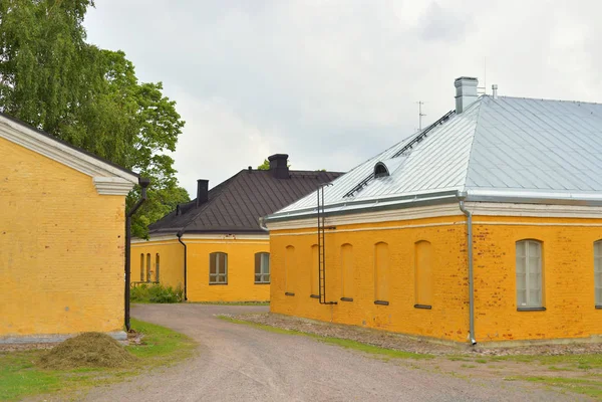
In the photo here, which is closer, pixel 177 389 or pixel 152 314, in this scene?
pixel 177 389

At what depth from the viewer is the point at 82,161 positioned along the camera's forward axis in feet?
58.7

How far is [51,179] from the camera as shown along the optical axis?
1784 cm

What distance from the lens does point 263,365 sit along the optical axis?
14797 mm

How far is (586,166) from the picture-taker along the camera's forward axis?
19891mm

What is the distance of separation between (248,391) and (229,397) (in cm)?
55

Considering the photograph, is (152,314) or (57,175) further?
(152,314)

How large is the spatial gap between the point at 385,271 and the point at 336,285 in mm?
2979

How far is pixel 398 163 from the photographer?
903 inches

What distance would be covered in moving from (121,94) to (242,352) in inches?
795

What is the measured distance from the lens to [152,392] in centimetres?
1196

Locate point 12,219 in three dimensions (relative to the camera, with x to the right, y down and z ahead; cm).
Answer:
(-628, 40, 1761)

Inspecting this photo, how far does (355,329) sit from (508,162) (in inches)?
249

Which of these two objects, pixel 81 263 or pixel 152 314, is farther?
pixel 152 314

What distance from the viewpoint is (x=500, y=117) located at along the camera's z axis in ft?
71.9

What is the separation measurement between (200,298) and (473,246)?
21538 mm

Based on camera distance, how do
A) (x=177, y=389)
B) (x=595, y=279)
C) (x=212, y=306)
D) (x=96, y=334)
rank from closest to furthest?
(x=177, y=389) < (x=96, y=334) < (x=595, y=279) < (x=212, y=306)

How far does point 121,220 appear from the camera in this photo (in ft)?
60.0

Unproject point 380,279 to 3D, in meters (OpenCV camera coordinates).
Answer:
(2.09, 2.06, 21.14)

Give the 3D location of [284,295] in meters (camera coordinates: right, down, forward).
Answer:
(-0.56, 3.21, 27.38)

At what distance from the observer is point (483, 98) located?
23203 millimetres

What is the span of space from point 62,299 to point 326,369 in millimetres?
6690

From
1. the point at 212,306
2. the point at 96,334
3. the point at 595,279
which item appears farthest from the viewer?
the point at 212,306
